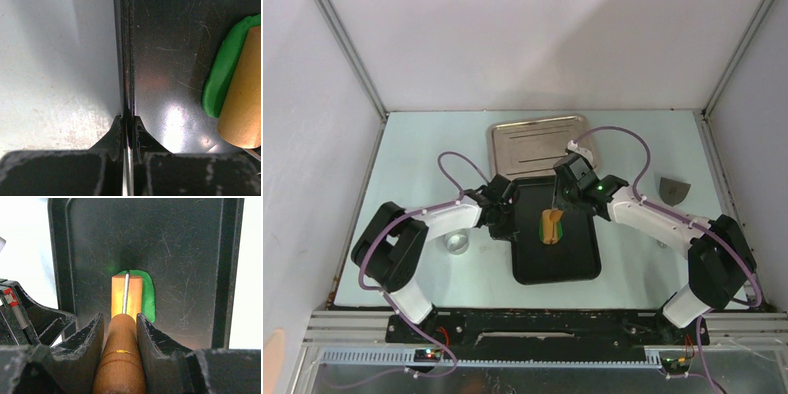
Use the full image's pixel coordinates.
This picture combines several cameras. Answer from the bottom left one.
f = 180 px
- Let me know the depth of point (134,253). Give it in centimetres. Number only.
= 23.4
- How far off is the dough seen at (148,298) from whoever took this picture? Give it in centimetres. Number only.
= 24.0
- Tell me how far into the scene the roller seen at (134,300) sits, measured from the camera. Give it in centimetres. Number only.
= 20.3
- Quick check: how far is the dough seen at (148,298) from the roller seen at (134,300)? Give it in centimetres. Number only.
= 4.3
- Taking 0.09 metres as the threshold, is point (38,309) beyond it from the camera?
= yes
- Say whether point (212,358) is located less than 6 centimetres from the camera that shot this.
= yes
